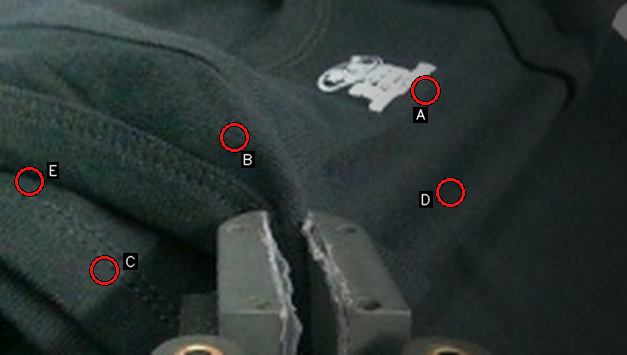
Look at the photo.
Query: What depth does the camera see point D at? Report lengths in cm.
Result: I'd say 17.9 centimetres.
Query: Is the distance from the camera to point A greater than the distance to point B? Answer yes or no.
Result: yes
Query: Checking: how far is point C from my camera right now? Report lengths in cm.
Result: Depth: 9.7 centimetres.
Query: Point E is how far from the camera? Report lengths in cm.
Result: 10.8 centimetres from the camera.
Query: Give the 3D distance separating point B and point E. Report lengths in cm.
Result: 4.0 centimetres or so.
